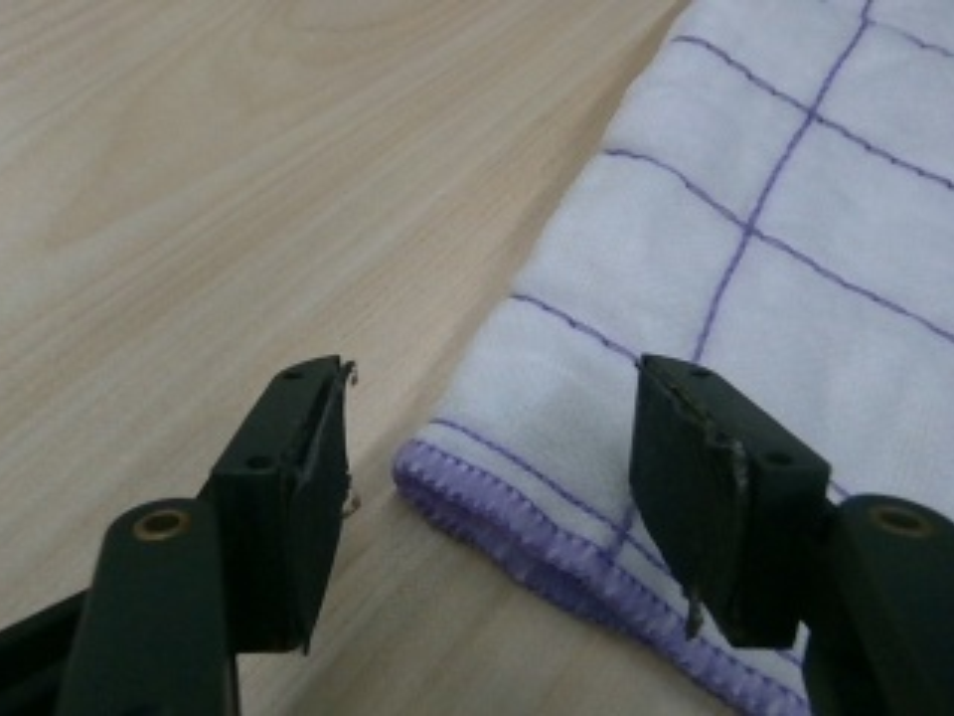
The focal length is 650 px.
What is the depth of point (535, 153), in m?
0.16
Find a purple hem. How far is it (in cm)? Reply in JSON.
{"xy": [469, 502], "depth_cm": 11.6}
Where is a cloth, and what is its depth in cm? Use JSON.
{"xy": [806, 237], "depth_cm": 15.8}
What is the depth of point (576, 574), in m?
0.12
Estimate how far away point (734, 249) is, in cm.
15.3
